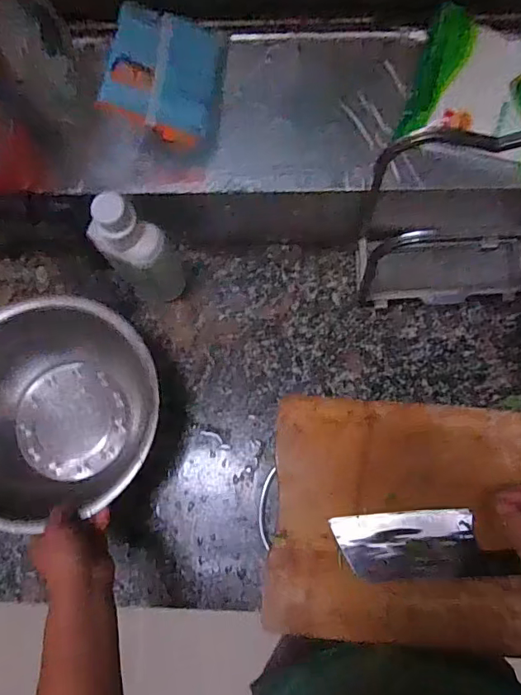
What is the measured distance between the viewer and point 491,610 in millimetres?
508

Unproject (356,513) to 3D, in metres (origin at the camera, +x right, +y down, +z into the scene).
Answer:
(0.119, 0.208, 0.554)

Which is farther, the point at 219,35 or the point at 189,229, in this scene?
the point at 189,229

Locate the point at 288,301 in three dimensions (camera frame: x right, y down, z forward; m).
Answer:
(0.039, -0.059, 0.653)

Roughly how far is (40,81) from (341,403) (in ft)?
1.596

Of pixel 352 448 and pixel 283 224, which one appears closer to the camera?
pixel 352 448

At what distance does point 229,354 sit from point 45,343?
9.25 inches

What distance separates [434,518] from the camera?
54.4 centimetres

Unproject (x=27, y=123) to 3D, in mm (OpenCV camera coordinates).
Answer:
(-250, -235, 550)

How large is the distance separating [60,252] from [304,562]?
1.704 feet

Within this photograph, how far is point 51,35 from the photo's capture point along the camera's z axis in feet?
1.765

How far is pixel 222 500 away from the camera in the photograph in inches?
23.19

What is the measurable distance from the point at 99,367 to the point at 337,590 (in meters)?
0.423

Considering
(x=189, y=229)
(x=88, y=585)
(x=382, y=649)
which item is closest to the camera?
(x=88, y=585)

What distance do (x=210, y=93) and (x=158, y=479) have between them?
1.496ft

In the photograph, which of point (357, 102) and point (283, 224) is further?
point (283, 224)

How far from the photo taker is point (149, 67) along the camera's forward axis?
519mm

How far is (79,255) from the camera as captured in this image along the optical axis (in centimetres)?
64.5

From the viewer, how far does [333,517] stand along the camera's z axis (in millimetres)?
554

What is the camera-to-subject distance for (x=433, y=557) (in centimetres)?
53.3

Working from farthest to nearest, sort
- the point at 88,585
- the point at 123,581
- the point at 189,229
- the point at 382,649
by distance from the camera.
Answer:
1. the point at 189,229
2. the point at 123,581
3. the point at 382,649
4. the point at 88,585

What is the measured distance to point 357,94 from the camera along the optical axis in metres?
0.576

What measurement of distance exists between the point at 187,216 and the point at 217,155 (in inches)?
4.72
